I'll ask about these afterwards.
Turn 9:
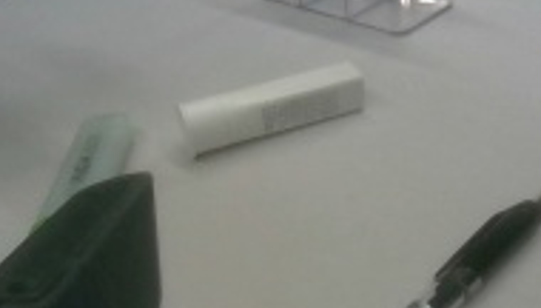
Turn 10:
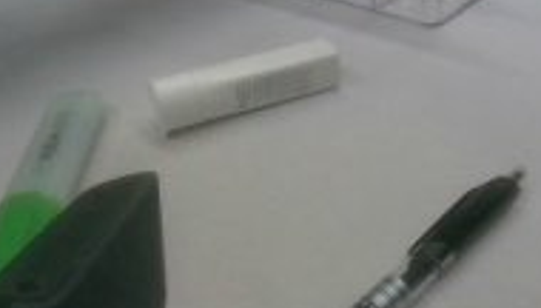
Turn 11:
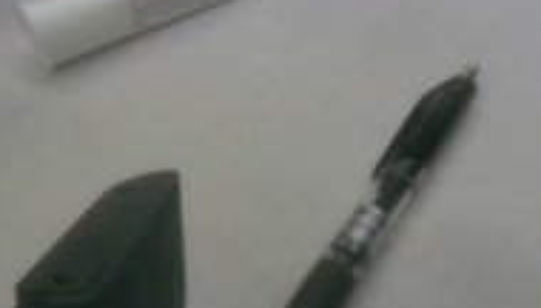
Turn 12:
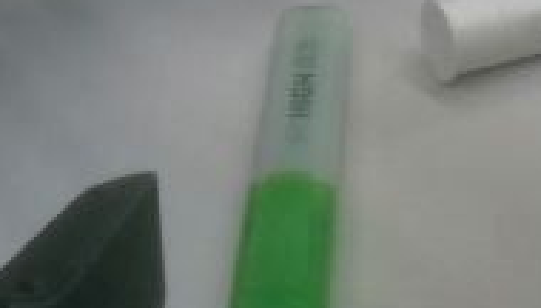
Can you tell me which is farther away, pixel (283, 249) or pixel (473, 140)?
pixel (473, 140)
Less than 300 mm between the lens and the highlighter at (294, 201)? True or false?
true
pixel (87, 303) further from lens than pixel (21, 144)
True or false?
false
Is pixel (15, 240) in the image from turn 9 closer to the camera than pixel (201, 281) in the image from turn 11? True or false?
false
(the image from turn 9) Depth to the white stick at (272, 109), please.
289 mm
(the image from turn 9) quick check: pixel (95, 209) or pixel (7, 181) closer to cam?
pixel (95, 209)
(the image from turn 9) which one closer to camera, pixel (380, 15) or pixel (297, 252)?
pixel (297, 252)
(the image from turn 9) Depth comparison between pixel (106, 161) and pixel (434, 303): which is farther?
pixel (106, 161)
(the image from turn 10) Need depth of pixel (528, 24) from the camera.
336 mm
